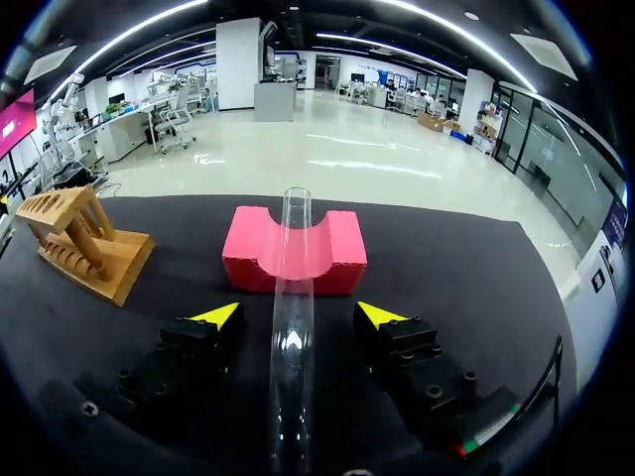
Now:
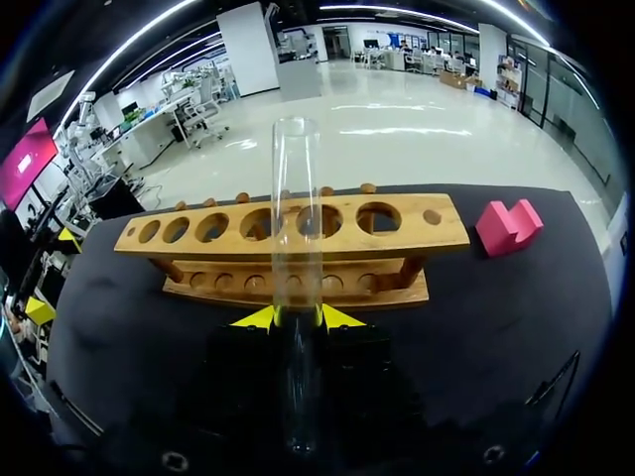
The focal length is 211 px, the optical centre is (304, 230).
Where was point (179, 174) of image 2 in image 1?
[140, 176]
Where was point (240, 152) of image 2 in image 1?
[199, 165]
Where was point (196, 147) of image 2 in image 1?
[162, 152]
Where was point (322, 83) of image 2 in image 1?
[302, 110]
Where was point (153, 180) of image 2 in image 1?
[115, 177]
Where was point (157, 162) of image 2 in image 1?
[125, 159]
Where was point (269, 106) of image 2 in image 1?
[241, 124]
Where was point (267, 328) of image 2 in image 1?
on the gripper
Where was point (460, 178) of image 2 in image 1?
hidden
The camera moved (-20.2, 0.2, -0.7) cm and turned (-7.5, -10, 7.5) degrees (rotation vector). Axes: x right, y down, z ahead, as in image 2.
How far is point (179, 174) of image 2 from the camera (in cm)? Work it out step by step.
In image 1: (140, 176)
Lens distortion: too large to triangulate
Estimated depth ≈ 211.1 cm
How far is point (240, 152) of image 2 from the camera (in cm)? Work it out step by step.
In image 1: (199, 165)
Lens distortion: too large to triangulate
Estimated depth ≈ 209.8 cm
